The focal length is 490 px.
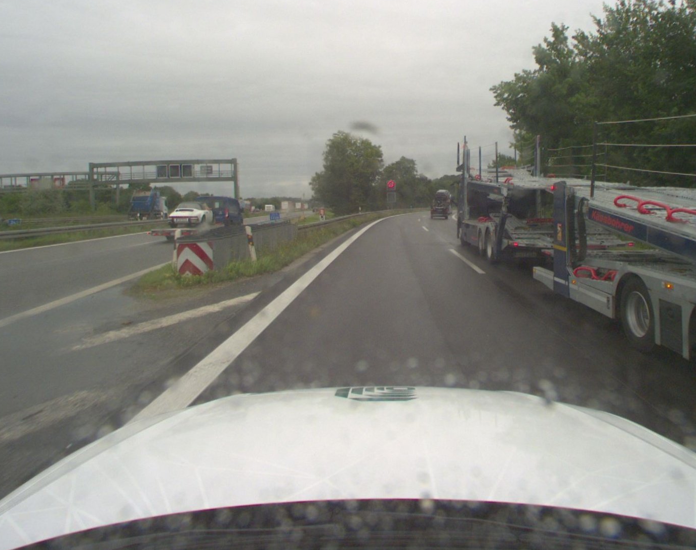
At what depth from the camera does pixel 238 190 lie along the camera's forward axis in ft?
238

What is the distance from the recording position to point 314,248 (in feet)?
55.4

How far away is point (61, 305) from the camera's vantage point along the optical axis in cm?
861

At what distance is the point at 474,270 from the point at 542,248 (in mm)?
2462

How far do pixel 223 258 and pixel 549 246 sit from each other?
21.9ft

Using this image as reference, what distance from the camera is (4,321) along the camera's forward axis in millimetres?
7323

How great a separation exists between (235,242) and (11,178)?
87.4 meters

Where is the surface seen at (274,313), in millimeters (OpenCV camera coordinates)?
(-1038, 512, 7193)

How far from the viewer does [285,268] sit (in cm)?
1212

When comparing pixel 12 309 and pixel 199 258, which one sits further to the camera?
pixel 199 258

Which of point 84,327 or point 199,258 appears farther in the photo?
point 199,258

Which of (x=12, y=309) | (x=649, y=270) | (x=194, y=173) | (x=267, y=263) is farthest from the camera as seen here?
(x=194, y=173)

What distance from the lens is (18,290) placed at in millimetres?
10275

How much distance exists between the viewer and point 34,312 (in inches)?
316

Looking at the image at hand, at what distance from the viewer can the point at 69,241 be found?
24897mm

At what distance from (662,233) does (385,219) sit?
1912 inches

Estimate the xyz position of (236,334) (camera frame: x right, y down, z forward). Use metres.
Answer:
(-1.32, 0.67, 6.10)

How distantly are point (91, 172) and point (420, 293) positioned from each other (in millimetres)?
75029

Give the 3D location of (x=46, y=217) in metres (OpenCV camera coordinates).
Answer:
(-33.07, -6.46, 55.08)

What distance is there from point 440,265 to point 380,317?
19.2 ft

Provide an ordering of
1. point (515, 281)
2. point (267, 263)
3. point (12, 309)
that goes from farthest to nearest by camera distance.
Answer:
point (267, 263)
point (515, 281)
point (12, 309)

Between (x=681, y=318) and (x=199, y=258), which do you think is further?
(x=199, y=258)

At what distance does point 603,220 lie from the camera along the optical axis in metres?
5.81
